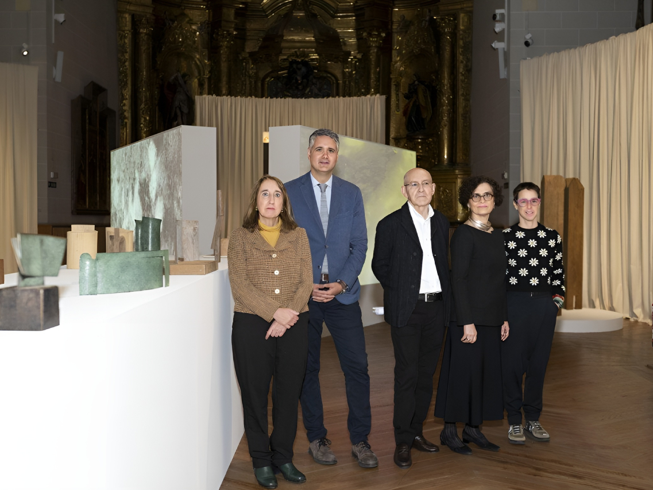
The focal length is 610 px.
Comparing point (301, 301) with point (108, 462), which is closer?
point (108, 462)

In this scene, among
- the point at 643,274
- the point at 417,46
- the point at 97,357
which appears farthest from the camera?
the point at 417,46

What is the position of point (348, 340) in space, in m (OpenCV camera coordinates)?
(0.11, 0.48, 3.11)

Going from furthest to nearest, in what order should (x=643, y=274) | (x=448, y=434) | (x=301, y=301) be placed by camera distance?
(x=643, y=274)
(x=448, y=434)
(x=301, y=301)

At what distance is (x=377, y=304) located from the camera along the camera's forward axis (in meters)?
7.73

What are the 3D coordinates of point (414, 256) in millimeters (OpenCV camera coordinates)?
(437, 57, 3035)

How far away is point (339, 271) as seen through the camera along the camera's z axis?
10.4ft

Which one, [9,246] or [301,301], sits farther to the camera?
[9,246]

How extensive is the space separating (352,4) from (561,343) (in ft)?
33.9

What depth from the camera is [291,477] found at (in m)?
2.88

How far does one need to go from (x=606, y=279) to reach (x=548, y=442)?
5.23 metres

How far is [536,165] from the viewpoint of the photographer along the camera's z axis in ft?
29.3

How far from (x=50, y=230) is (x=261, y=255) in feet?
23.9

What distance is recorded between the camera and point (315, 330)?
318cm

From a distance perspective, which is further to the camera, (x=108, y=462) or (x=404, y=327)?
(x=404, y=327)

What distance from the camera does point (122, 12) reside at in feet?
39.8

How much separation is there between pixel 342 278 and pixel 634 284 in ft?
19.2

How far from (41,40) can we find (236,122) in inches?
143

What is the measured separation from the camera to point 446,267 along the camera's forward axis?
3102 millimetres

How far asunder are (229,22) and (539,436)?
12.3 metres

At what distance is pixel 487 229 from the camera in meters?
3.22

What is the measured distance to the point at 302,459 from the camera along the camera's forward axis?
319cm

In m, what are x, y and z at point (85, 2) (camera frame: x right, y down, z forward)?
(-4.13, -4.15, 10.42)
